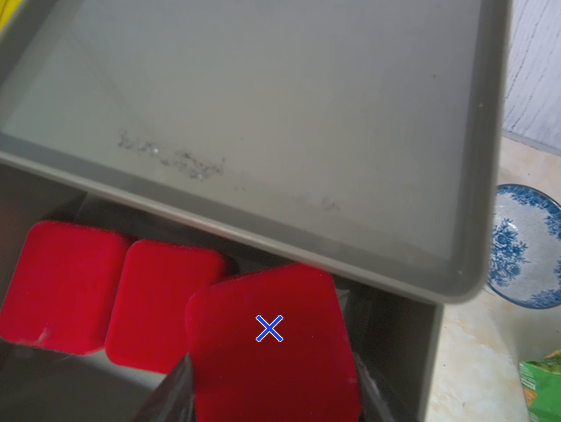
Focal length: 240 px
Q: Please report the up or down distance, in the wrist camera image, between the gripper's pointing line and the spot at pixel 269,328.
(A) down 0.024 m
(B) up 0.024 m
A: B
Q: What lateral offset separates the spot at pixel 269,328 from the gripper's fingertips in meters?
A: left 0.002 m
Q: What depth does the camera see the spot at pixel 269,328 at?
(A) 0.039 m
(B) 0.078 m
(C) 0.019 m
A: B
